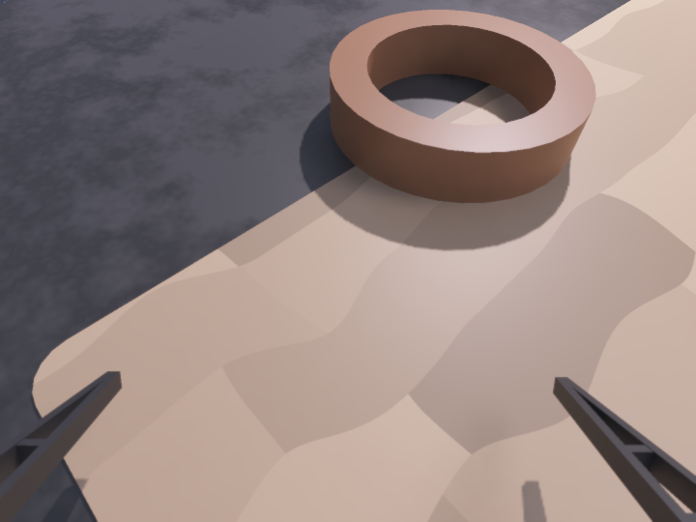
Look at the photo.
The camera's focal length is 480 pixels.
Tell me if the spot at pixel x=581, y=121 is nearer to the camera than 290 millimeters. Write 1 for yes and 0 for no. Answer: 1
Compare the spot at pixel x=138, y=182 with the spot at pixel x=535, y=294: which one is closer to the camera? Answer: The spot at pixel x=535, y=294.
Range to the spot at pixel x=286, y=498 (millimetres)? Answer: Around 115 millimeters.
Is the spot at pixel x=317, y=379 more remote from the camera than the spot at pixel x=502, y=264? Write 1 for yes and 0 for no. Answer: 0
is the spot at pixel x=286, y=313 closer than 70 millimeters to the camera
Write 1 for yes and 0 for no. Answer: 0
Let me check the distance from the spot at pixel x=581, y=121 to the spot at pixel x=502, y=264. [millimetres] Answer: Around 62 millimeters.
